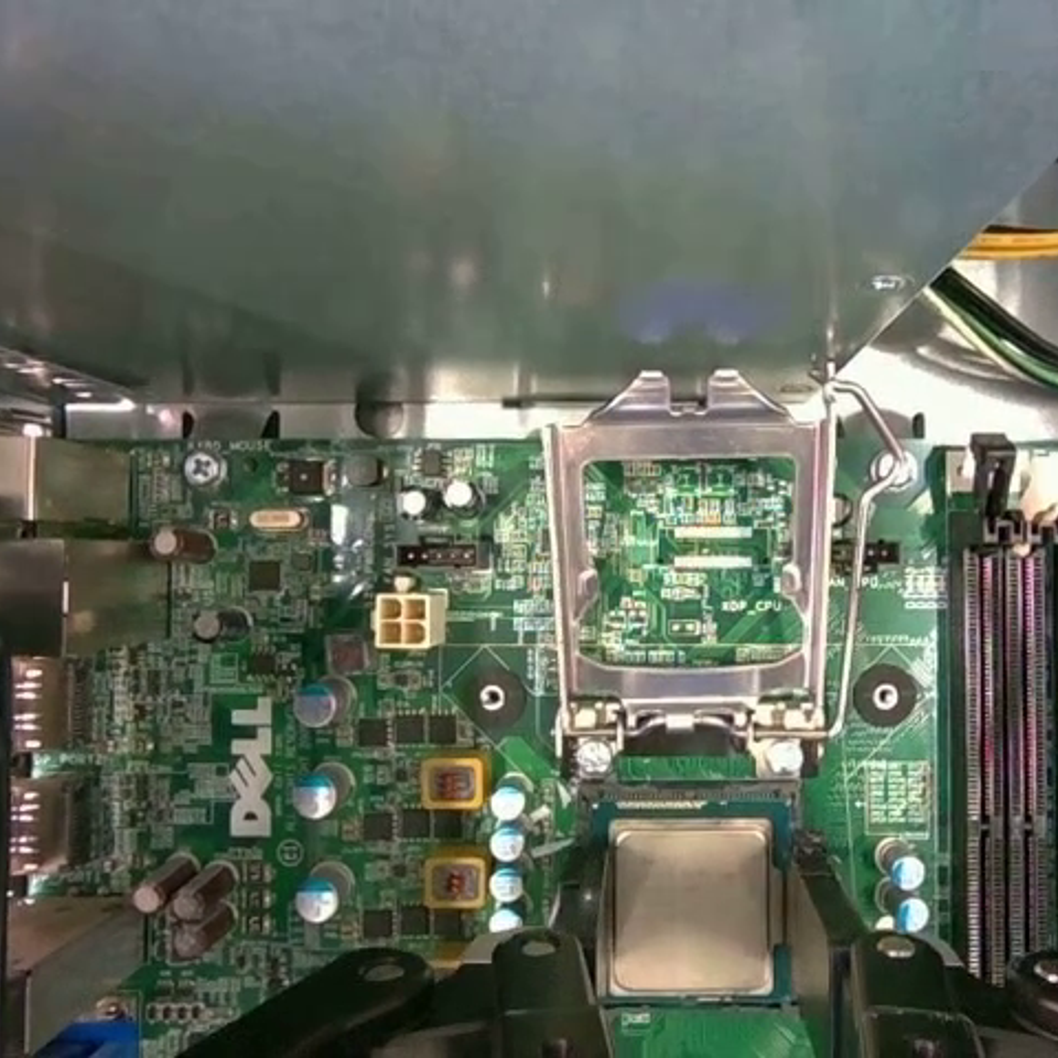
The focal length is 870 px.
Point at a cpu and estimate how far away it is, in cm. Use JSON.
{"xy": [693, 907], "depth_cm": 15.7}
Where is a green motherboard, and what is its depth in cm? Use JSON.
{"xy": [298, 576], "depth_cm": 16.8}
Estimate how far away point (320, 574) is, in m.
0.168
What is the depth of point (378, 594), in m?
0.167
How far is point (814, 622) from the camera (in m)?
0.155
